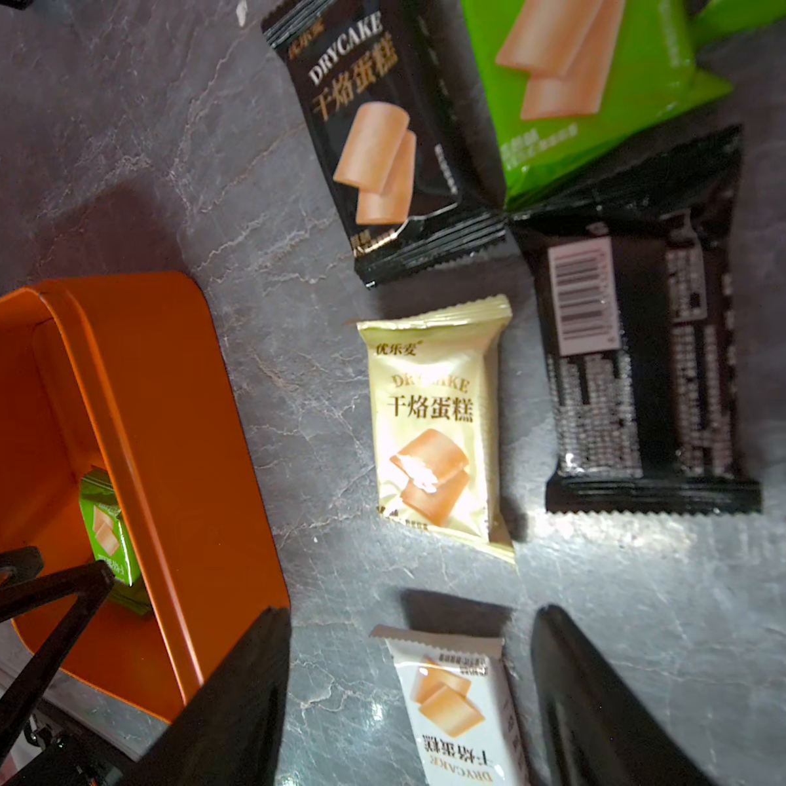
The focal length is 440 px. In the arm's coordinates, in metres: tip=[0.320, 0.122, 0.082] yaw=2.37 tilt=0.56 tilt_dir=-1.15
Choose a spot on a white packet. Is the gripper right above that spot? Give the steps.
White packet: pixel (455, 707)
Going straight down, the gripper lands at: (498, 508)
Error right in the picture ≈ -0.012 m
Error up in the picture ≈ -0.085 m
Picture right, in the arm's axes = (cos(yaw), sin(yaw)) = (cos(2.37), sin(2.37)) = (-0.717, 0.697)
Picture up, in the arm's axes = (-sin(yaw), cos(yaw)) = (-0.697, -0.717)
Move = error right × picture right + error up × picture up = -0.012 × (-0.717, 0.697) + (-0.085) × (-0.697, -0.717) = (0.068, 0.053) m
Target = tip + move = (0.320, 0.122) + (0.068, 0.053) = (0.388, 0.175) m
Distance to move = √(0.068² + 0.053²) = 0.086 m
Lined up (within 0.02 m)? 0.086 ≥ 0.02, so no
